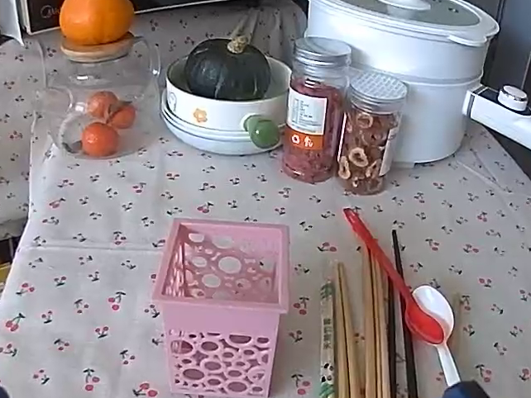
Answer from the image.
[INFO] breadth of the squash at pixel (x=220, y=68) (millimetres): 97
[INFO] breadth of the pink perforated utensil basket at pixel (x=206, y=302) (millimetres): 72
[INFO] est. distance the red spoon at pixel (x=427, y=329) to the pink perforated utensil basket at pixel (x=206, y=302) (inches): 8
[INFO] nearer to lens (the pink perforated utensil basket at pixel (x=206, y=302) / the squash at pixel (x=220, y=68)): pink perforated utensil basket
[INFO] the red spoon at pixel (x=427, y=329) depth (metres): 0.37
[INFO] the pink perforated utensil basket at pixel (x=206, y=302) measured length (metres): 0.12
